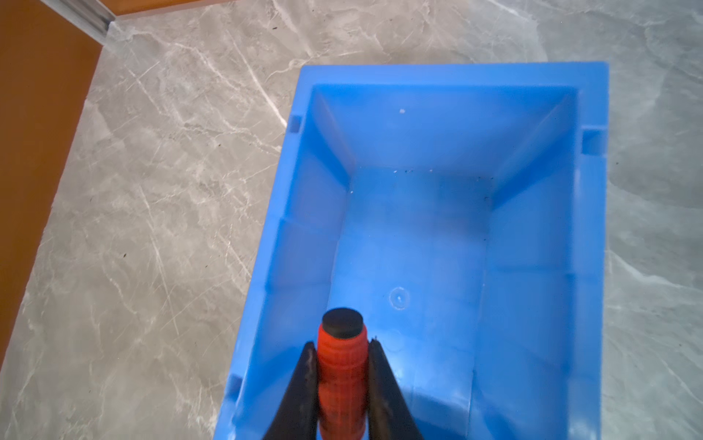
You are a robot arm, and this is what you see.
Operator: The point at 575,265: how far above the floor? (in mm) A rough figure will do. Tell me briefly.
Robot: It's 110 mm up.
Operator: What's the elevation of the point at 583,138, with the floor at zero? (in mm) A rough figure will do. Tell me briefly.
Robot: Its height is 110 mm.
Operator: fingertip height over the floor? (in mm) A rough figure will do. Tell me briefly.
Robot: The tips are 132 mm up.
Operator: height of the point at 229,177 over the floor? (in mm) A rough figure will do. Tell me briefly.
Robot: Its height is 0 mm.
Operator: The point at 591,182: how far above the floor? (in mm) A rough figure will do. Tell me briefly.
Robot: Its height is 110 mm.
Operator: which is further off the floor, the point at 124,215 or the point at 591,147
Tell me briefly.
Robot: It's the point at 591,147.
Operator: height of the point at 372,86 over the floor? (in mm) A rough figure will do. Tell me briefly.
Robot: It's 108 mm up.
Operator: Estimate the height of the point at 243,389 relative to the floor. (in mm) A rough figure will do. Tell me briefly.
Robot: It's 109 mm up.
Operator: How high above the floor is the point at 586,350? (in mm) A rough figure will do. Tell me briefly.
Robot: Its height is 110 mm.
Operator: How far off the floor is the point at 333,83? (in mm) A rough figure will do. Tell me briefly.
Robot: It's 109 mm up.
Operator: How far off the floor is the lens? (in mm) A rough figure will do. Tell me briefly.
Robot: The camera is at 231 mm.
